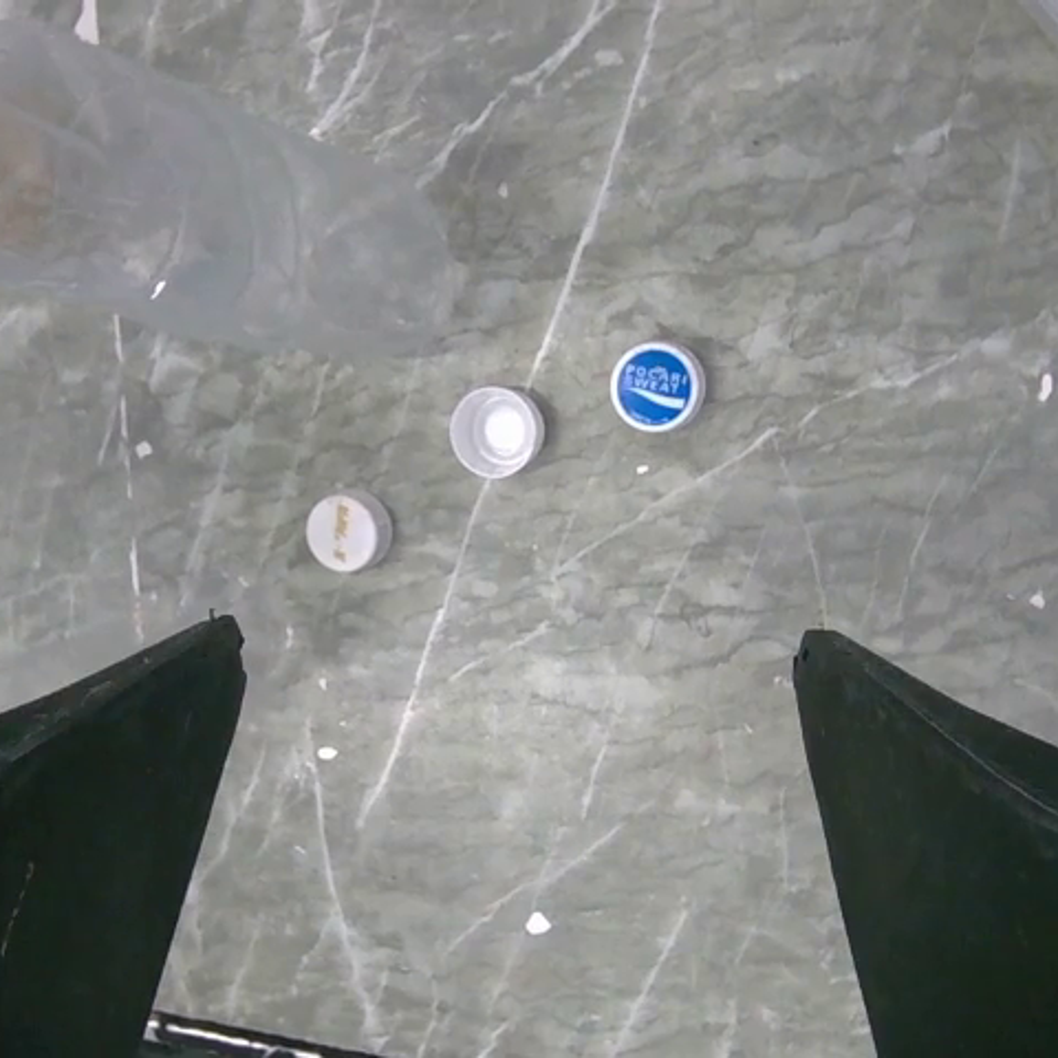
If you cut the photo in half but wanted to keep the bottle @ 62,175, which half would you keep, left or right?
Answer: left
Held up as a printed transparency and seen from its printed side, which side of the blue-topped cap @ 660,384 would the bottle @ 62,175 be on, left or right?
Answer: left
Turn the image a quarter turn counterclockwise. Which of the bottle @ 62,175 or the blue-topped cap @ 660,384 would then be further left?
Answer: the bottle
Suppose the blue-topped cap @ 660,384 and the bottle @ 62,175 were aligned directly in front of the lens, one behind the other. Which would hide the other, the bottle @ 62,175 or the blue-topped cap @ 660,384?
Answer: the bottle
